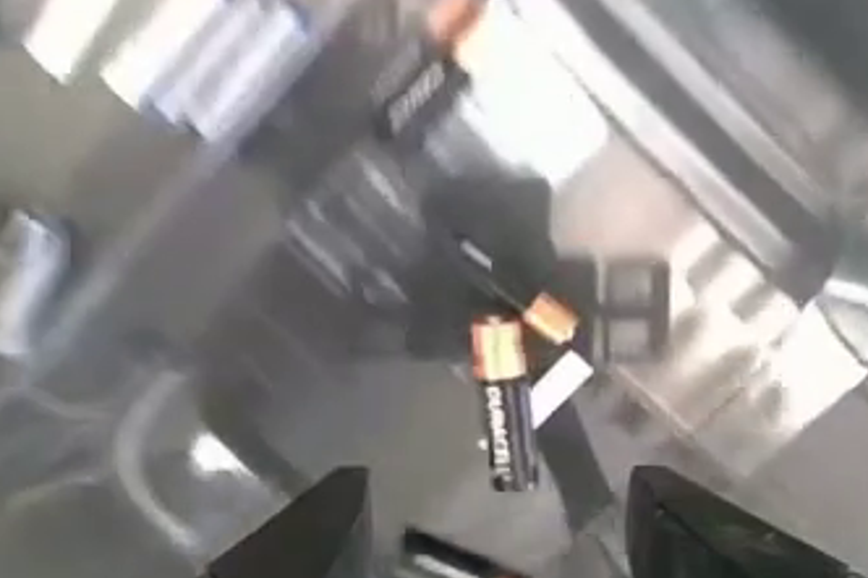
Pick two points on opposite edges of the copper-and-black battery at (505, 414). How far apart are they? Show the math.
Actual size: about 5.3 cm
Edge pixels: (495, 319), (513, 490)
Apparent size = sqrt((513 - 495)^2 + (490 - 319)^2) = 172 px
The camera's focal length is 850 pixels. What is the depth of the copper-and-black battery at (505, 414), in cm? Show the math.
Depth = focal length * actual size / apparent size = 850 * 5.3 / 172 = 26.2 cm
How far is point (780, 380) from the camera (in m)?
0.25
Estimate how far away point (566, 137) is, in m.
0.24
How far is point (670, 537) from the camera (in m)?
0.09
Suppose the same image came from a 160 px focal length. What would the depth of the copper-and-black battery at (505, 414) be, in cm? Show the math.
Depth = focal length * actual size / apparent size = 160 * 5.3 / 172 = 4.9 cm
